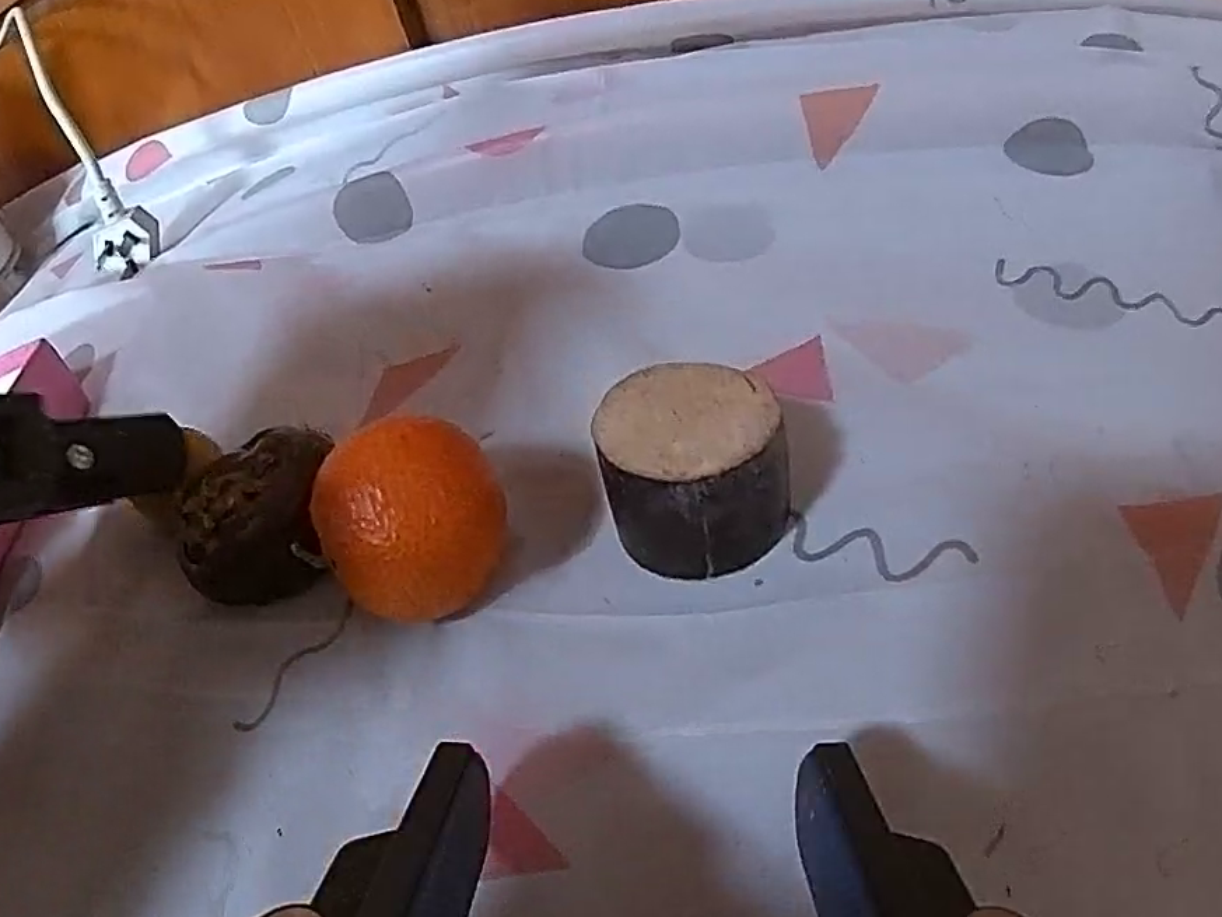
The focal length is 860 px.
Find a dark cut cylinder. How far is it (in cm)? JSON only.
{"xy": [694, 462], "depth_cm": 14.7}
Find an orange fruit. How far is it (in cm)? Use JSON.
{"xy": [406, 507], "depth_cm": 14.7}
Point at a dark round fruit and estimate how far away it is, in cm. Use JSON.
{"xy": [242, 520], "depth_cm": 16.5}
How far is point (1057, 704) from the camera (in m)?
0.126
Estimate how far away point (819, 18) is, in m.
0.333
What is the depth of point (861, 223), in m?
0.234
